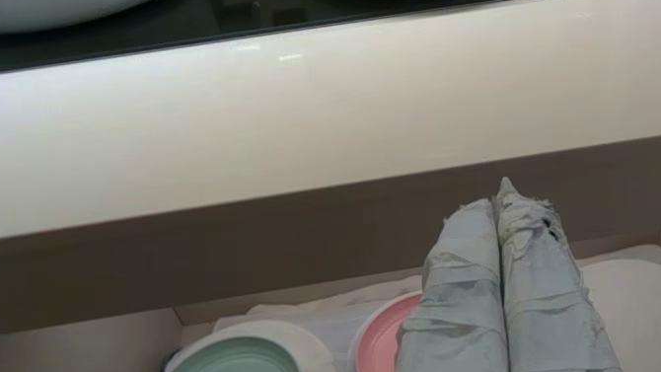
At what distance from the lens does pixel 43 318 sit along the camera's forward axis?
519 mm

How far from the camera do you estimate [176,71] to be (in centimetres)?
63.1

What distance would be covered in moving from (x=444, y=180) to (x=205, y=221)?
16.9 centimetres

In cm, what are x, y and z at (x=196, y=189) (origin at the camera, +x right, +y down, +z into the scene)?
(-9.1, 0.4, 46.9)

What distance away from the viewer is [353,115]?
1.677ft

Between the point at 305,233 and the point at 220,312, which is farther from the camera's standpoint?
the point at 220,312

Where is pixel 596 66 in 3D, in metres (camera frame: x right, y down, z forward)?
(0.221, -0.100, 0.505)

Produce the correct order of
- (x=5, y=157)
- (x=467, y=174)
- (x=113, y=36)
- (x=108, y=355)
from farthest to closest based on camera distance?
1. (x=108, y=355)
2. (x=113, y=36)
3. (x=5, y=157)
4. (x=467, y=174)

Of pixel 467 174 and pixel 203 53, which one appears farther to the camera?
pixel 203 53

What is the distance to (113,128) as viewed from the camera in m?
0.56

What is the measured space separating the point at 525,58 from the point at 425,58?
0.09m

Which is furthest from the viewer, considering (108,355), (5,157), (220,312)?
(220,312)

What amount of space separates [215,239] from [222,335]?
1.508 ft

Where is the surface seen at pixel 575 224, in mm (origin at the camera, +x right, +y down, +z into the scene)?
(188, 29, 461)

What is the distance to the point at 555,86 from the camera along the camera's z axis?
1.612 feet

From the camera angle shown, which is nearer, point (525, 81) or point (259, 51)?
point (525, 81)

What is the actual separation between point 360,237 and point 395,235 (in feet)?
0.08

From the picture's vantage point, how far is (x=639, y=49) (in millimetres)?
513

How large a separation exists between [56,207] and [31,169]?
0.218 feet

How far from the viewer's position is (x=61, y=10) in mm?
729

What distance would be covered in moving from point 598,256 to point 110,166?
2.236 feet

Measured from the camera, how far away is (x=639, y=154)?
42.3cm

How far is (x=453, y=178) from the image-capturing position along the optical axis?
437 millimetres
